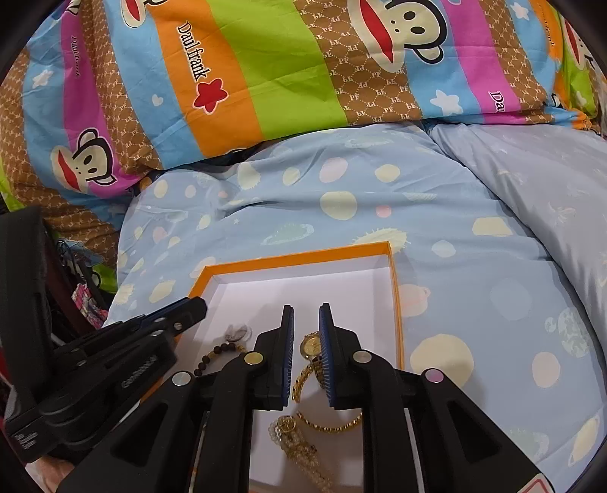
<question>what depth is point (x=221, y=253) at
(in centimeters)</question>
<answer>Depth: 32.6 cm.</answer>
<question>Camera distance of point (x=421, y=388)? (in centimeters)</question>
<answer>6.0 cm.</answer>
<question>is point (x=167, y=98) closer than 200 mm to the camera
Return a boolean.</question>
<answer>False</answer>
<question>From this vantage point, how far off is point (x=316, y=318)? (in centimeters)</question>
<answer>It's about 19.7 cm away.</answer>
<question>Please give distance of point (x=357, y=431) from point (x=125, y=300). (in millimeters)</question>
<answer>My estimate is 422 mm.</answer>
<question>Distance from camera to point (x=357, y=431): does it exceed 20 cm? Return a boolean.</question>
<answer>False</answer>
